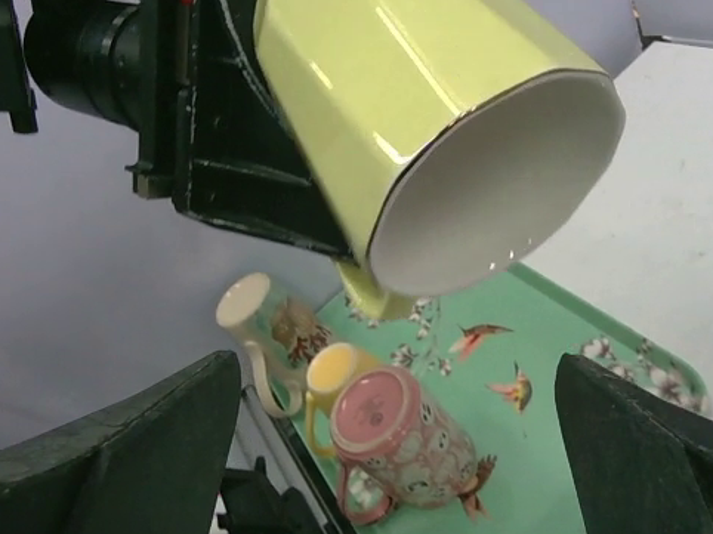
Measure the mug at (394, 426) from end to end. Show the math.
True size: about 12.8 cm
Opposite edges: (381, 366), (413, 506)
Size in pixels = sqrt((413 - 381)^2 + (506 - 366)^2) = 144 px
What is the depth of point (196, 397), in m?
0.118
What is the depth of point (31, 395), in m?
0.627
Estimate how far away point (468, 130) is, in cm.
13.4
